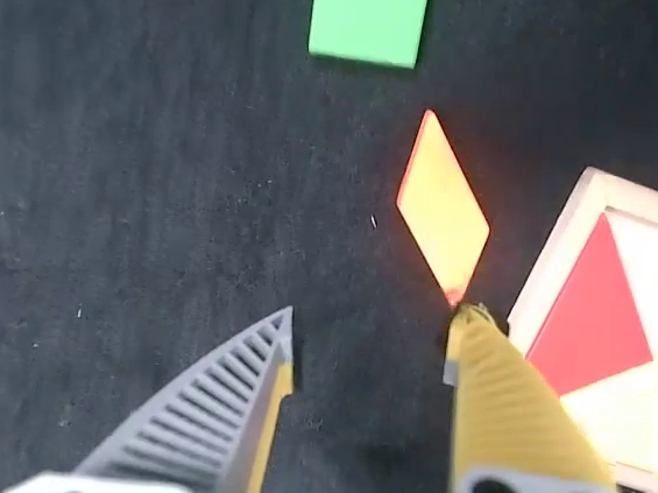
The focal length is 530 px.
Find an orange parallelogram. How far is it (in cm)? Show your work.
Location: (441, 209)
Edges: (407, 225), (473, 193)
Span in the image = sqrt((473 - 407)^2 + (225 - 193)^2) = 73 px
Actual span ≈ 2.6 cm
Distance from the camera = focal length * actual span / span in the image = 530 * 2.6 / 73 = 18.9 cm
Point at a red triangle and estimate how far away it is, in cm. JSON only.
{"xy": [593, 308], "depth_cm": 20.3}
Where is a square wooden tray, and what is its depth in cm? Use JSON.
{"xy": [552, 251], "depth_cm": 19.6}
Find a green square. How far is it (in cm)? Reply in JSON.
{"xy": [372, 14], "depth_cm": 16.2}
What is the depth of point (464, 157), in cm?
18.6
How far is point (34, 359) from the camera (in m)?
0.214
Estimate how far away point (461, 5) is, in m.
0.169
